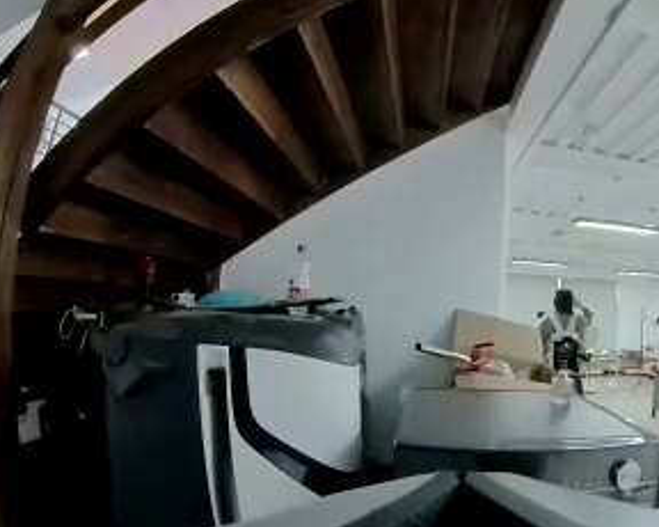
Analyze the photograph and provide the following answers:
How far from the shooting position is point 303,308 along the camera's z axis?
121.0 centimetres

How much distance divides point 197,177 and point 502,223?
1.745 metres

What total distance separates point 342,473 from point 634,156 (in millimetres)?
3458

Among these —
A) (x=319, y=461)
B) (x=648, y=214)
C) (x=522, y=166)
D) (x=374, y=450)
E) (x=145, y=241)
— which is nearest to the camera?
(x=319, y=461)

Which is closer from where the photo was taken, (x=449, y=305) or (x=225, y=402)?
(x=225, y=402)

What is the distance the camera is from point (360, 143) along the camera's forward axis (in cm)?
201.4

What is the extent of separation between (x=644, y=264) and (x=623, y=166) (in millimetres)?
3583

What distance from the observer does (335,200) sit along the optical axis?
2.242m

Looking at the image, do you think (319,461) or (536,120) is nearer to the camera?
(319,461)

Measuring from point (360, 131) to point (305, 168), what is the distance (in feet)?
1.256

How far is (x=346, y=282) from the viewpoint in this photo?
7.156 feet

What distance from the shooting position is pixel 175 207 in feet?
5.389

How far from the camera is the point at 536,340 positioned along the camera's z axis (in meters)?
1.829

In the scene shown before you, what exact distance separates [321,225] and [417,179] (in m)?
0.672

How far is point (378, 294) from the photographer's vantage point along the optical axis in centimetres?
213.7

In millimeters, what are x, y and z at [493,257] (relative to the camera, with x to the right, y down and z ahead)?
(1025, -54, 2035)

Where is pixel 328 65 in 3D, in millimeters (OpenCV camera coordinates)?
(-42, -781, 1339)

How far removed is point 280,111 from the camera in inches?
59.80

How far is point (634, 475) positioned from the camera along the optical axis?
1.443 ft

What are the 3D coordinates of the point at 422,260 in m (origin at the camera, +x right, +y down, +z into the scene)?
(0.566, -0.028, 2.110)

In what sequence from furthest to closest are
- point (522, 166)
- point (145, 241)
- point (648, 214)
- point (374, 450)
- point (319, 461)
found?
point (648, 214)
point (522, 166)
point (374, 450)
point (145, 241)
point (319, 461)

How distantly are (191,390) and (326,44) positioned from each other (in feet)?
4.042

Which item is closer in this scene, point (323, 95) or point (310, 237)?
point (323, 95)
